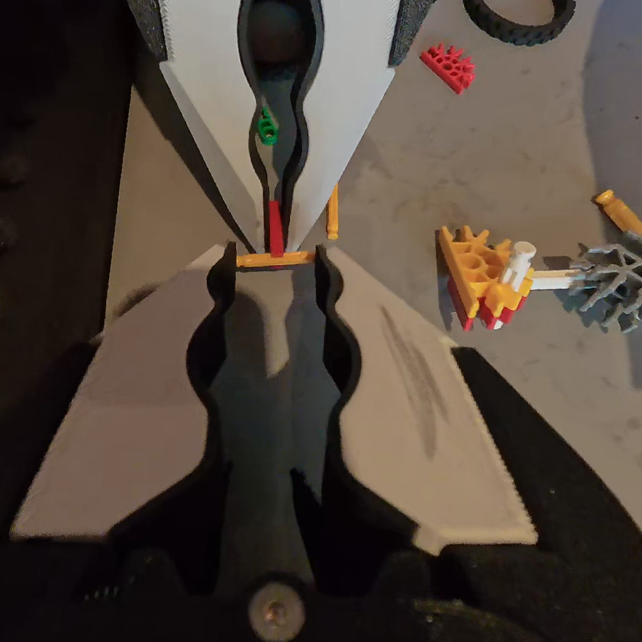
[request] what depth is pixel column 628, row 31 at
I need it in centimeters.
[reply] 21.5 cm
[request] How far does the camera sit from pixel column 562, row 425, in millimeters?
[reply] 165 mm
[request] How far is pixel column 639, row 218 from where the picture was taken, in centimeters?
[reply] 19.0 cm
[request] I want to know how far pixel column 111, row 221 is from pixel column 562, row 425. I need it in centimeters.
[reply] 16.2 cm
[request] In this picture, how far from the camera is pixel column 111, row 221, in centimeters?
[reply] 15.9 cm
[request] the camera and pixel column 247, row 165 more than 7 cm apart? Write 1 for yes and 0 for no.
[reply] 1
